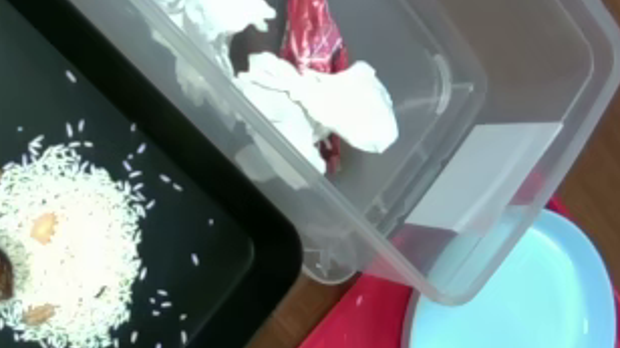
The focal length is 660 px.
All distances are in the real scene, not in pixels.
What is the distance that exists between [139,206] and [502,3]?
237mm

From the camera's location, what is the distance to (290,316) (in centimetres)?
40.4

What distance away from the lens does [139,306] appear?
0.35 metres

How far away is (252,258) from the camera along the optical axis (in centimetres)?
38.8

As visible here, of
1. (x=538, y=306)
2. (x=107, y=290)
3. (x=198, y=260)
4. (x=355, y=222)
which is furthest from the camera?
(x=538, y=306)

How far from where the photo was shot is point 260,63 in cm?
36.9

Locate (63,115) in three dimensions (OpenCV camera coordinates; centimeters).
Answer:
(-13.0, -3.2, 33.4)

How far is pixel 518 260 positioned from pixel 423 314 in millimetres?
89

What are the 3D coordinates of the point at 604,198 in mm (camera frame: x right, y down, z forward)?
(219, 21, 548)

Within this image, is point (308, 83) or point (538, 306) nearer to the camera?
point (308, 83)

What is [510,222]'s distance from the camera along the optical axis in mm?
352

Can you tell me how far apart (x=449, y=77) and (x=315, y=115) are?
130 millimetres

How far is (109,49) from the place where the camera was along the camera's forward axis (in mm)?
321

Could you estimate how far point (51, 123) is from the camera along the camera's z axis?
330mm

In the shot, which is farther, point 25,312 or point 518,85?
point 518,85

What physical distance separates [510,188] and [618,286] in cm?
24.0

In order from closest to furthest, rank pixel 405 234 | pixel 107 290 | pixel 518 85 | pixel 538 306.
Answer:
pixel 107 290, pixel 405 234, pixel 518 85, pixel 538 306

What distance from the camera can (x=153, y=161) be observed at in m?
0.36

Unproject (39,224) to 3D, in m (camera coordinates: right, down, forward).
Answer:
(-0.141, 0.025, 0.322)

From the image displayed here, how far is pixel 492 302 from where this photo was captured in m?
0.48

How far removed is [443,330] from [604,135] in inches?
8.07

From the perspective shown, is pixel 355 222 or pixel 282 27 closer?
pixel 355 222

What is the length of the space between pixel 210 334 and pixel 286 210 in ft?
0.28
